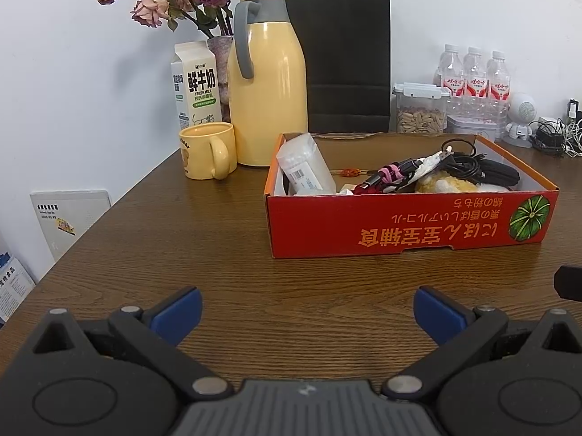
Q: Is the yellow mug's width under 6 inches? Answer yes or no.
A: Yes
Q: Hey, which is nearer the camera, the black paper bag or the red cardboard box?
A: The red cardboard box
